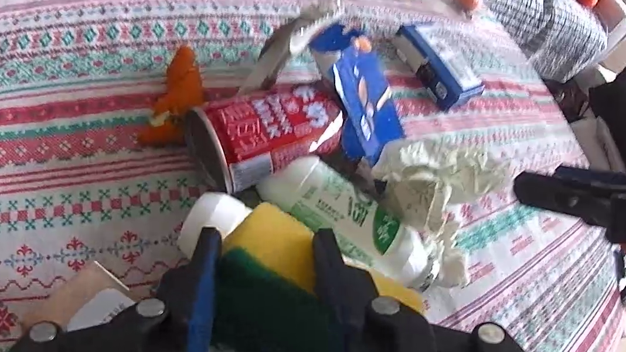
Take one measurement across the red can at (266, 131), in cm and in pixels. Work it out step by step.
Actual span ~ 4.1 cm
Endpoints: (249, 93), (282, 168)
Span in pixels = sqrt((282 - 249)**2 + (168 - 93)**2) = 82 px
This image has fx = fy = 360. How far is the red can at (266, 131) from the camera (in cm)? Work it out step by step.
Depth = focal length * actual span / span in pixels = 360 * 4.1 / 82 = 18.0 cm
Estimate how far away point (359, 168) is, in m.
0.20
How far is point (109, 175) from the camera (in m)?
0.19
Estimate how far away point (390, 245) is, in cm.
17.8
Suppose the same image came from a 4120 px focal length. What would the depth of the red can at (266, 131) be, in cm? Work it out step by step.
Depth = focal length * actual span / span in pixels = 4120 * 4.1 / 82 = 206.0 cm
